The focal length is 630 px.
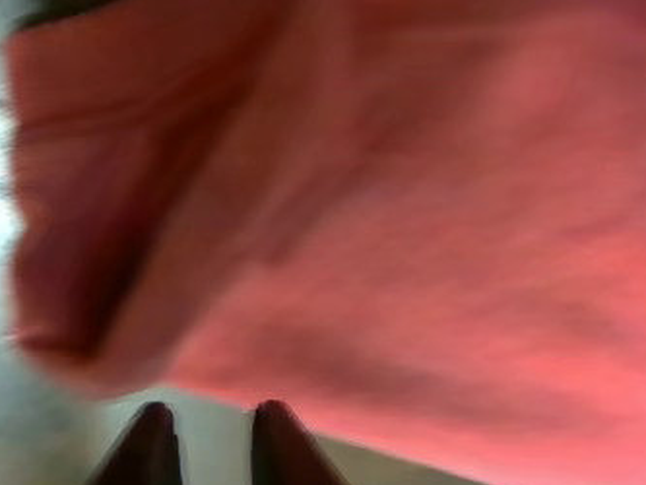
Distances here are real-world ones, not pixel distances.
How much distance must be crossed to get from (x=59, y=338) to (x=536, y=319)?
0.091 meters

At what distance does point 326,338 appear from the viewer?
0.124 meters

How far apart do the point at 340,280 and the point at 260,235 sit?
0.019 metres

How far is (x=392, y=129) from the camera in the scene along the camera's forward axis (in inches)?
4.18

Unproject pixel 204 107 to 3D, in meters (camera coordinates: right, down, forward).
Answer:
(-0.018, -0.021, 0.096)

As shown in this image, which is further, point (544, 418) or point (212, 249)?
point (544, 418)

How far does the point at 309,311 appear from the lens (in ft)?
0.394

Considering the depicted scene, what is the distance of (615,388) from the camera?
0.481ft

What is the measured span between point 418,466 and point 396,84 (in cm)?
9.3

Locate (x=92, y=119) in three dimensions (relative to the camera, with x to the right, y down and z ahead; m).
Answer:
(-0.037, -0.020, 0.095)

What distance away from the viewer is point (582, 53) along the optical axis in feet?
0.351

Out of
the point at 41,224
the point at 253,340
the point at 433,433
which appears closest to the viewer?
the point at 41,224

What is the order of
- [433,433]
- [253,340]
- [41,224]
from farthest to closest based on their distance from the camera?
[433,433] > [253,340] > [41,224]

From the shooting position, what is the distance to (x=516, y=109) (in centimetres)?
10.9

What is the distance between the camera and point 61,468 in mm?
132

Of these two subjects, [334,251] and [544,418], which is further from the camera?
[544,418]

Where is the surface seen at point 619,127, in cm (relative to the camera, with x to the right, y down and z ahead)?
(4.9, -2.0, 11.5)

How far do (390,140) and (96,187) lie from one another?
0.049m

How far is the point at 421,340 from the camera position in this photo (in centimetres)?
12.9

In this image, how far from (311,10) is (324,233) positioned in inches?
1.51

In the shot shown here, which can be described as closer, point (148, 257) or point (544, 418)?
point (148, 257)

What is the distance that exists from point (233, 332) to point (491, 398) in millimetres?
58

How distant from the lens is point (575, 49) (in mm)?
106
